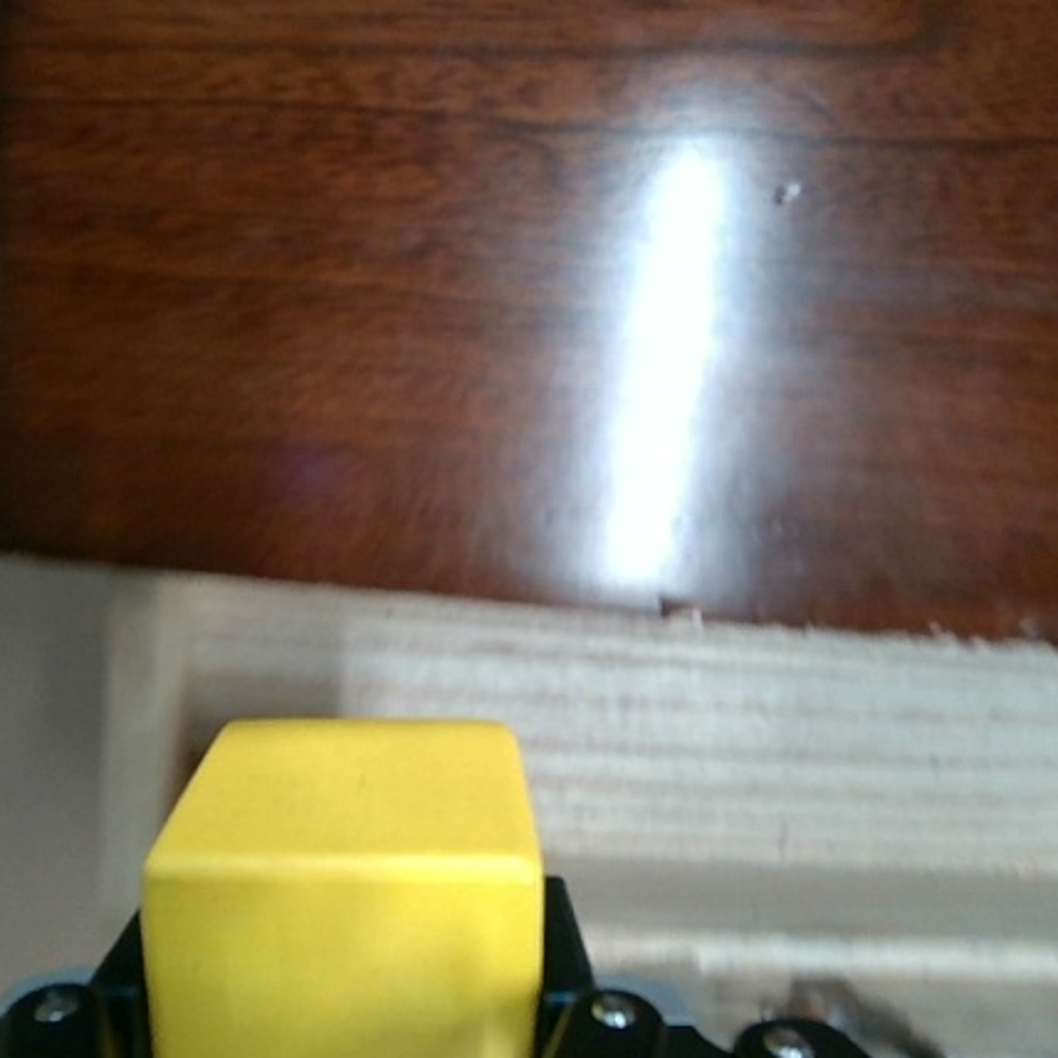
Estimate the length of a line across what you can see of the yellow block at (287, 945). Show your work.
Actual size ≈ 4.9 cm
Edge pixels: (147, 945), (540, 945)
Size in the image = 540 - 147 = 393 px
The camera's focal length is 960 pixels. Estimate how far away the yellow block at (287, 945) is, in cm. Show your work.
Distance from the camera = focal length × actual size / size in the image = 960 × 4.9 / 393 = 12.0 cm
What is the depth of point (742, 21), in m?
0.146
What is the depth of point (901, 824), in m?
0.261
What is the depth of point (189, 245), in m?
0.143
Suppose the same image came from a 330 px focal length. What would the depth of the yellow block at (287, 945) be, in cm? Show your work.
Distance from the camera = focal length × actual size / size in the image = 330 × 4.9 / 393 = 4.1 cm
